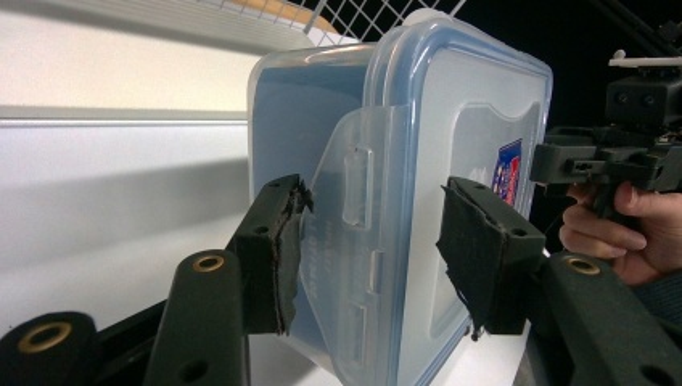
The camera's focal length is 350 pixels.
| camera range to the surface at (x=583, y=52) | 980 mm |
| the surface at (x=616, y=245) z distance from camera | 258 mm |
| depth to the surface at (x=219, y=73) | 293 mm |
| camera-to-surface at (x=317, y=312) distance | 130 mm |
| distance from camera to the surface at (x=483, y=53) | 147 mm |
